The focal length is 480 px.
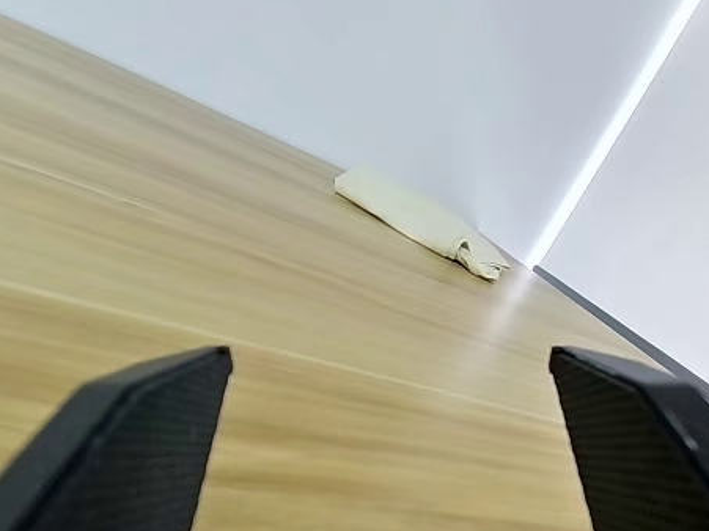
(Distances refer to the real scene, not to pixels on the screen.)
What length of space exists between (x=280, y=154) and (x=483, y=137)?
33.3 centimetres

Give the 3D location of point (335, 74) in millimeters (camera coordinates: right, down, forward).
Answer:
(-26, -256, 683)

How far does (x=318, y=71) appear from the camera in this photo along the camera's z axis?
67.5 centimetres

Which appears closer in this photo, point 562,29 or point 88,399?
point 88,399

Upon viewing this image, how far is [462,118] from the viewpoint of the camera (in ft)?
2.499

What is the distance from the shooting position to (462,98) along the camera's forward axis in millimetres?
747

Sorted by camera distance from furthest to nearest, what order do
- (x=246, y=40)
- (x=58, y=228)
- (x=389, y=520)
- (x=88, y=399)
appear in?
(x=246, y=40), (x=58, y=228), (x=389, y=520), (x=88, y=399)

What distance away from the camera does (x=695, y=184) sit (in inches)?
28.47

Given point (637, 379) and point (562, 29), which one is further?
point (562, 29)

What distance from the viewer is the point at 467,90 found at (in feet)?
2.440

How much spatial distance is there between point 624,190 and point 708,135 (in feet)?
0.411

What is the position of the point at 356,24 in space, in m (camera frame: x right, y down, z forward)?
(0.001, -0.309, 0.663)

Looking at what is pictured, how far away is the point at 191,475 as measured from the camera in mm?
79

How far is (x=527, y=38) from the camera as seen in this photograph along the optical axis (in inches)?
29.16

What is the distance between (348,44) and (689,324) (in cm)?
60.6

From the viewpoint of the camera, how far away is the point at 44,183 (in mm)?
256

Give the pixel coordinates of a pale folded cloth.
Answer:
(426, 219)

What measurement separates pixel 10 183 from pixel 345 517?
227mm
